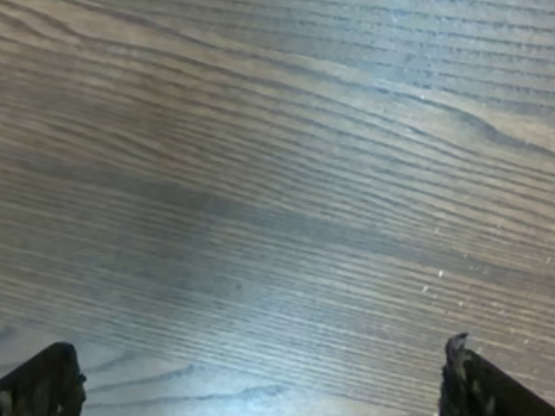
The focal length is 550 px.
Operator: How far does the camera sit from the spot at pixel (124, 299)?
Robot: 27.7cm.
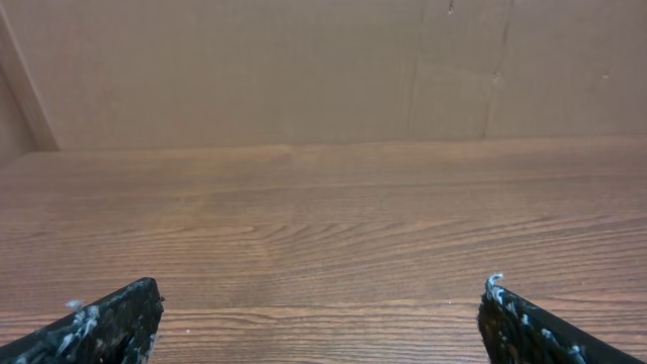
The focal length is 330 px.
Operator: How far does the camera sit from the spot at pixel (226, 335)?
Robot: 27.6cm.
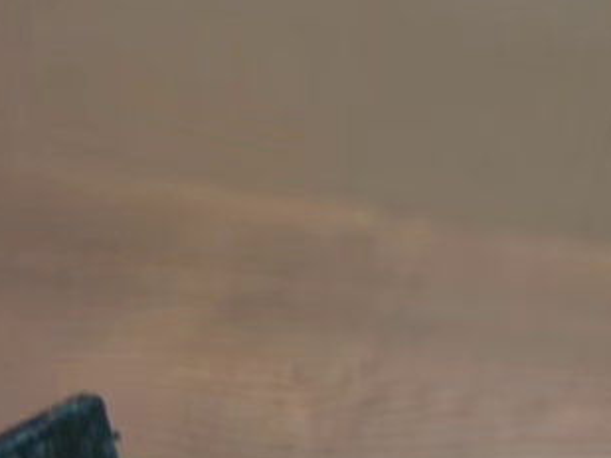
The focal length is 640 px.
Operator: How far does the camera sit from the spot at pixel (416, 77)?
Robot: 61.1cm.
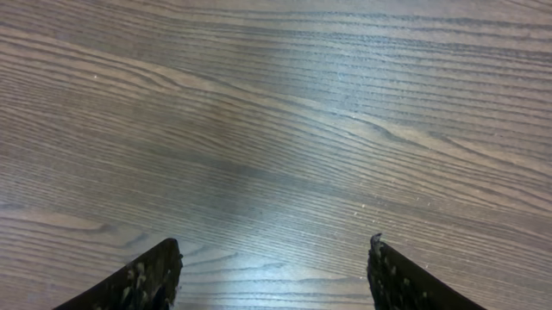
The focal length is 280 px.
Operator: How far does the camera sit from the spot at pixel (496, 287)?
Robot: 29.6cm.
